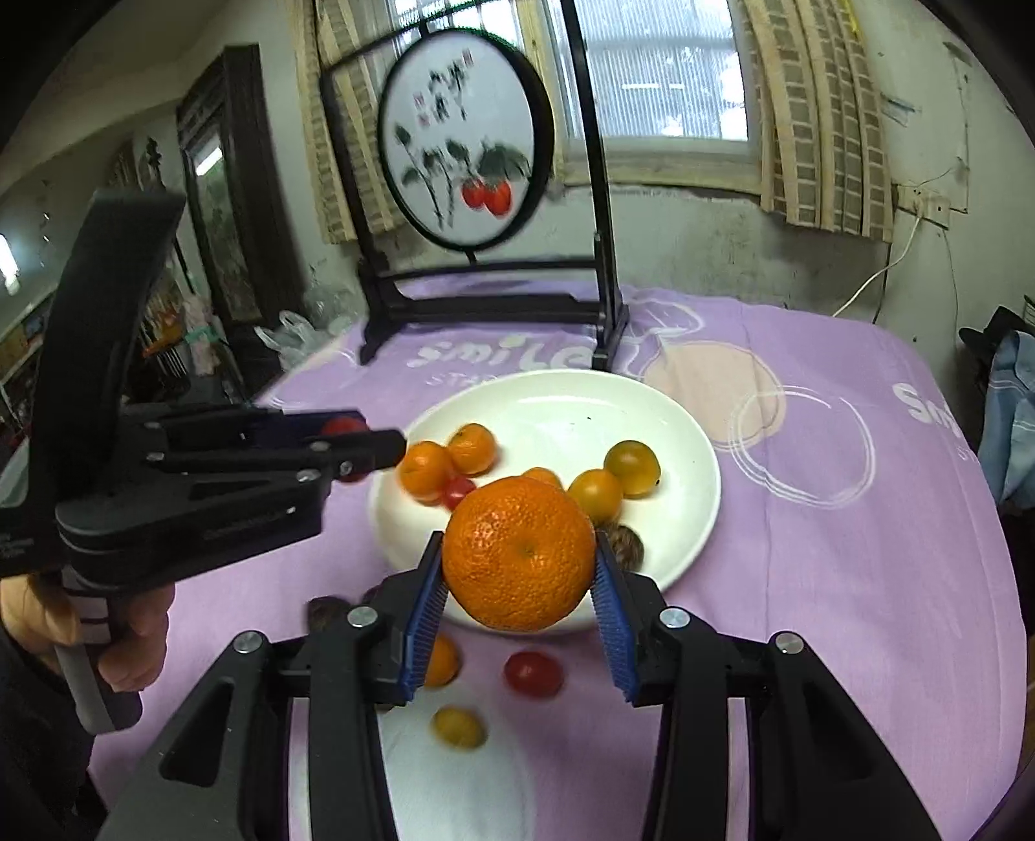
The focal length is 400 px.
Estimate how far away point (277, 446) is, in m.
0.157
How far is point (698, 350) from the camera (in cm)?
40.3
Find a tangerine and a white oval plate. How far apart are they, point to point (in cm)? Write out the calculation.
Tangerine: pixel (519, 544), depth ≈ 9.7 cm
White oval plate: pixel (558, 422), depth ≈ 36.3 cm
Offset in the image plane ≈ 5.6 cm
Depth offset = 36.3 - 9.7 = 26.6 cm
Straight-line distance = √(offset in the image plane² + depth offset²) = √(5.6² + 26.6²) = 27.2 cm
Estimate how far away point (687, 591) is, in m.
0.224
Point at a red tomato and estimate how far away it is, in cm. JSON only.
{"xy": [533, 673], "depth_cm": 18.4}
